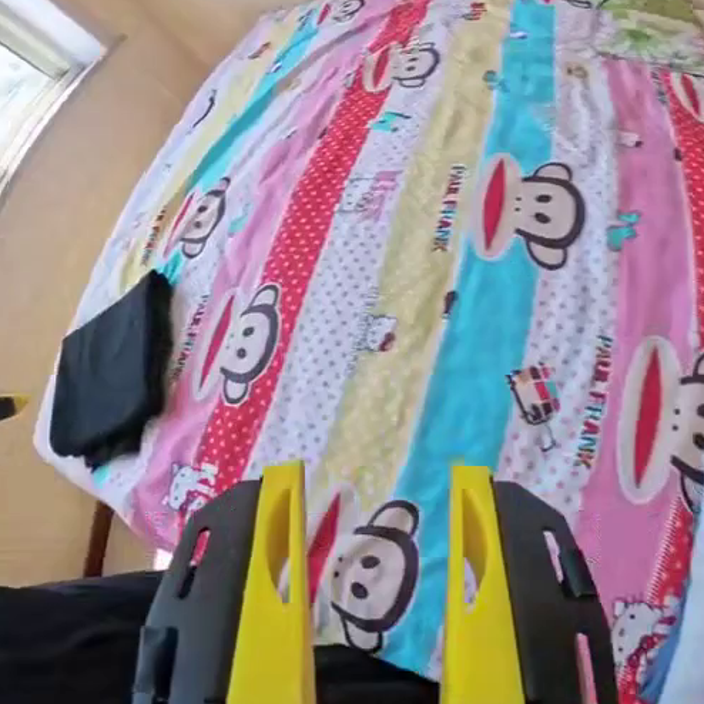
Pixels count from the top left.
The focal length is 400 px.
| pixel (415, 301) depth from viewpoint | 23.1 in. |
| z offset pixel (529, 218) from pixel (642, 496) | 8.1 in. |
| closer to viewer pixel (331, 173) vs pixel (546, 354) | Pixel (546, 354). |
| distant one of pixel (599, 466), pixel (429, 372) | Pixel (429, 372). |
